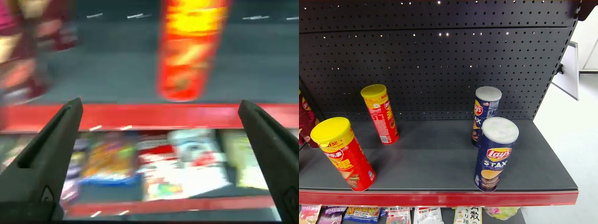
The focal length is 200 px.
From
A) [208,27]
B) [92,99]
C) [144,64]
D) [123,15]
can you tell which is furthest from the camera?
[123,15]

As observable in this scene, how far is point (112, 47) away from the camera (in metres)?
0.414

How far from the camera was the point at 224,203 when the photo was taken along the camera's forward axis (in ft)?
2.049

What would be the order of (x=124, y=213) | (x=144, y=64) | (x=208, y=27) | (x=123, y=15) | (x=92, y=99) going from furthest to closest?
1. (x=124, y=213)
2. (x=123, y=15)
3. (x=144, y=64)
4. (x=92, y=99)
5. (x=208, y=27)

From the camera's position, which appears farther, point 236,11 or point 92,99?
point 236,11

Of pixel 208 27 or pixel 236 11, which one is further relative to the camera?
pixel 236 11

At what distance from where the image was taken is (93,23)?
0.490 meters

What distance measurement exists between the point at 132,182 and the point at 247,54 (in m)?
0.454

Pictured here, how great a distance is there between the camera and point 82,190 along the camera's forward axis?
60.1 centimetres

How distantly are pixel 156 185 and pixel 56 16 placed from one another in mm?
502

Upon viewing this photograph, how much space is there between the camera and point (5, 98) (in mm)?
291

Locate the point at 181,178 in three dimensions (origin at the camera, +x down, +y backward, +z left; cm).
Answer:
(20.5, -62.8, -9.9)

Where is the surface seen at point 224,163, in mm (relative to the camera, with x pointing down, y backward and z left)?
(174, -689, -254)

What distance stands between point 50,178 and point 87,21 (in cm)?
49.1

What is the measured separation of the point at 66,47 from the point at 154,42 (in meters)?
0.177

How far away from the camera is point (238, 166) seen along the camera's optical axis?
677 millimetres

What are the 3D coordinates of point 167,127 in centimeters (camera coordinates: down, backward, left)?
(2.3, -30.9, -2.8)

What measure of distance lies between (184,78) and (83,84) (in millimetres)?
160

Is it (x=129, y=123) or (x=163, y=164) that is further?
(x=163, y=164)

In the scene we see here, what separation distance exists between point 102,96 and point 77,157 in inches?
16.90

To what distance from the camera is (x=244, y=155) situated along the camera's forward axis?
681mm

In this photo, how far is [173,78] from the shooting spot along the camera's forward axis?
281 millimetres

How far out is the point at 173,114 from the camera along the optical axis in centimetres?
30.2
